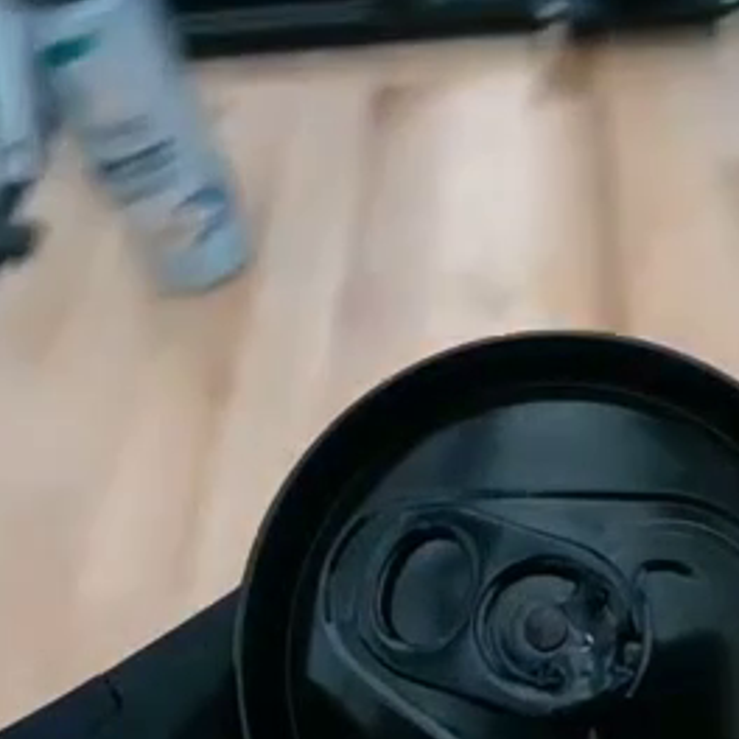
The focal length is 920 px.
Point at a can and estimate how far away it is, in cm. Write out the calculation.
Position in the image: (110, 68)
Edge pixels: (72, 131), (191, 82)
Size in pixels = sqrt((191 - 72)^2 + (131 - 82)^2) = 129 px
True size ≈ 5.4 cm
Depth = focal length * true size / size in pixels = 920 * 5.4 / 129 = 38.5 cm
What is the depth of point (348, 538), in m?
0.083
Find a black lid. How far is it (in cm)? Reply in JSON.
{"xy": [566, 650], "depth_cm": 7.6}
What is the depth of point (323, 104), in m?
0.546
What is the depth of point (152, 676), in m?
0.075
